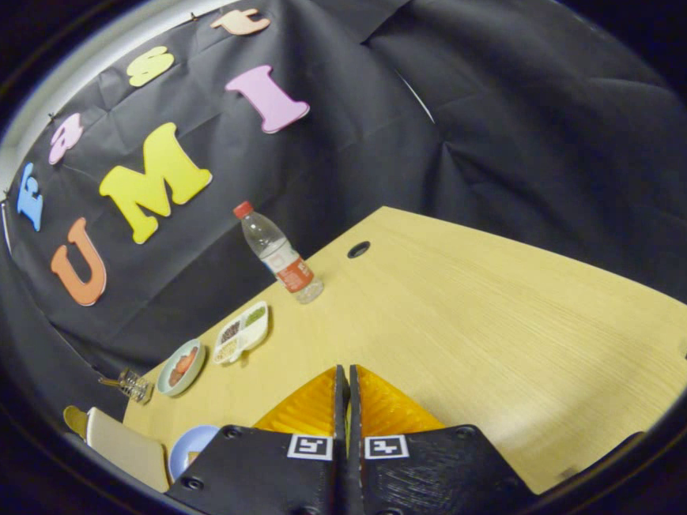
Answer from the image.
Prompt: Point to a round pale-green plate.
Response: [180, 367]

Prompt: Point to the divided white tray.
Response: [240, 332]

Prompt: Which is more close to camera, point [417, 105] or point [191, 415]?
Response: point [191, 415]

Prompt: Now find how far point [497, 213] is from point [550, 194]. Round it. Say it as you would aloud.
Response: twenty-seven centimetres

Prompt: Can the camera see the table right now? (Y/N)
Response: Y

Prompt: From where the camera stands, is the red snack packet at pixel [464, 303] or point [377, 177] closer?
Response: not found

